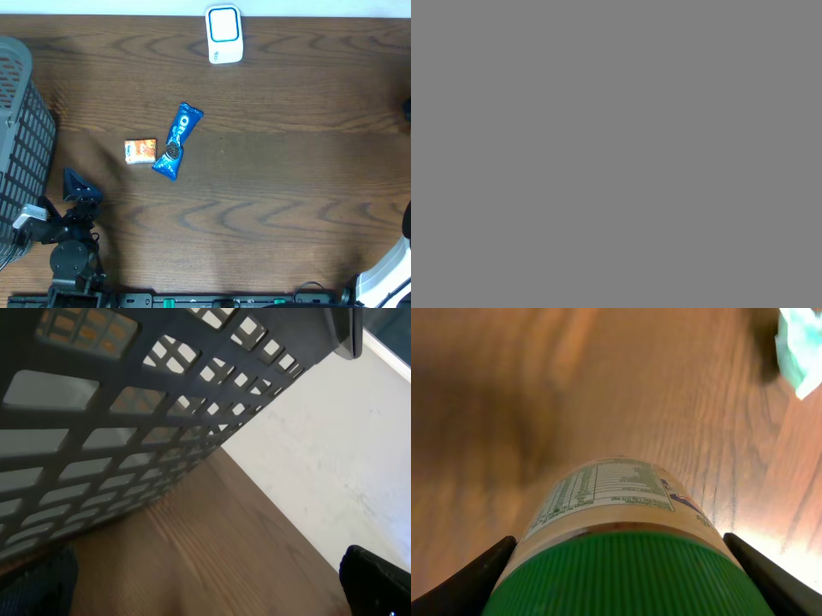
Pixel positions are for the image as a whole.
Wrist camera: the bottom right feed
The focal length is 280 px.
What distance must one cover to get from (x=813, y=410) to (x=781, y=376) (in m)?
0.04

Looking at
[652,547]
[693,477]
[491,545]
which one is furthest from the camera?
[693,477]

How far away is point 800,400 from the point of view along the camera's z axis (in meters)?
0.25

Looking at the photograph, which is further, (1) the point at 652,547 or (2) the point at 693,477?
(2) the point at 693,477

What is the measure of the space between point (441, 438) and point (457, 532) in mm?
68

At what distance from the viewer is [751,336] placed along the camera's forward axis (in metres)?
0.24

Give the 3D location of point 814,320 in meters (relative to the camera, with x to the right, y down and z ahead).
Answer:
(0.147, -0.105, 0.202)

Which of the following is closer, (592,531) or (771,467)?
(592,531)

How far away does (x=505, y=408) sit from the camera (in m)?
0.21

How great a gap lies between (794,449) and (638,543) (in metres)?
0.24

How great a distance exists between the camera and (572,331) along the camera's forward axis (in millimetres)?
216

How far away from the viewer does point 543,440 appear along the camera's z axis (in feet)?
0.69

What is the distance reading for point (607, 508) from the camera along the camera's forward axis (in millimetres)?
70

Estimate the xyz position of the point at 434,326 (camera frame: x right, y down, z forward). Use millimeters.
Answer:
(-132, -99, 200)

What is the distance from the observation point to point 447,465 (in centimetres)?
19.8

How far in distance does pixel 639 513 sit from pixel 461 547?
0.18 m

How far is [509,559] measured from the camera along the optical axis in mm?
74
